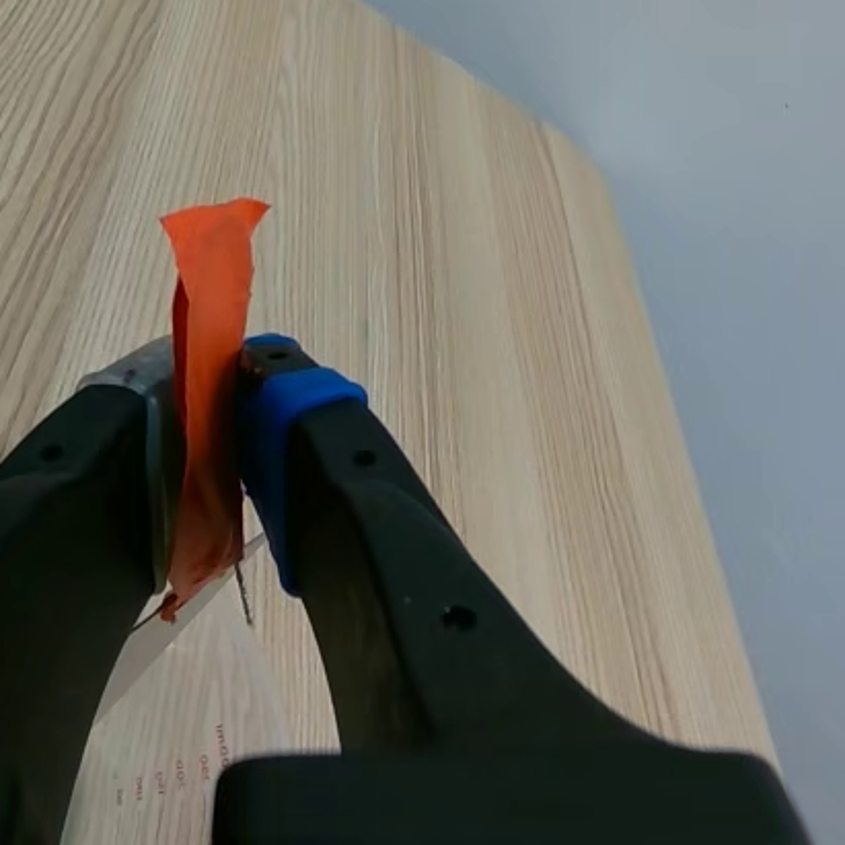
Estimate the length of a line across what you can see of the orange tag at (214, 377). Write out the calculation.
Real span ≈ 5.7 cm
Edge pixels: (213, 576), (215, 206)
Apparent span = √((215 − 213)² + (576 − 206)²) = 370 px
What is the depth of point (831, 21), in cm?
55.7
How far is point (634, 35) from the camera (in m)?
0.624
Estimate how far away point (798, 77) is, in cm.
58.2
